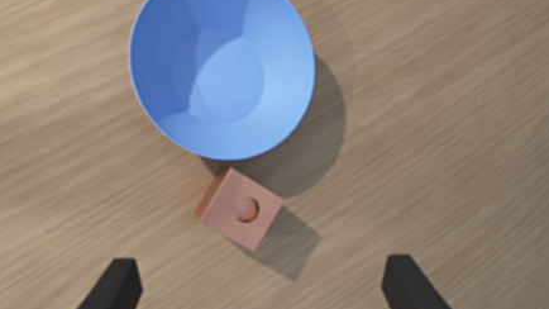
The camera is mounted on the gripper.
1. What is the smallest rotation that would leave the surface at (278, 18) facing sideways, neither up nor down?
33°
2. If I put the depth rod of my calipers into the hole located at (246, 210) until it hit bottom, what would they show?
1.4 centimetres
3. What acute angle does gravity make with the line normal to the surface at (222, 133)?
48°
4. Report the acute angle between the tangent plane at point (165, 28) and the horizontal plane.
51°
